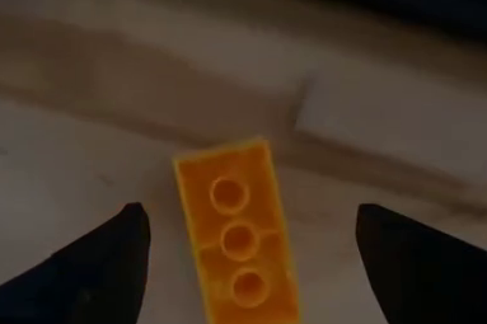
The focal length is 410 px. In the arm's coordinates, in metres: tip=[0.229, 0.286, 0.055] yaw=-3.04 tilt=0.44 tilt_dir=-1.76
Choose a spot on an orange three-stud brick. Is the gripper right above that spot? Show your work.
Orange three-stud brick: at (237, 239)
Going straight down, the gripper lands at: (238, 211)
Offset right in the image: about 0.000 m
Offset up in the image: about -0.010 m
Image right, in the arm's axes = (cos(yaw), sin(yaw)) = (cos(-3.04), sin(-3.04)) = (-0.995, -0.101)
Image up, in the arm's axes = (-sin(yaw), cos(yaw)) = (0.101, -0.995)
Move = offset right * image right + offset up * image up = 0.000 * (-0.995, -0.101) + (-0.010) * (0.101, -0.995) = (-0.001, 0.010) m
Target = tip + move = (0.229, 0.286) + (-0.001, 0.010) = (0.228, 0.296) m
Length of the move = sqrt((-0.001)^2 + 0.010^2) = 0.010 m
Lined up (within 0.02 m)? 0.010 < 0.02, so yes
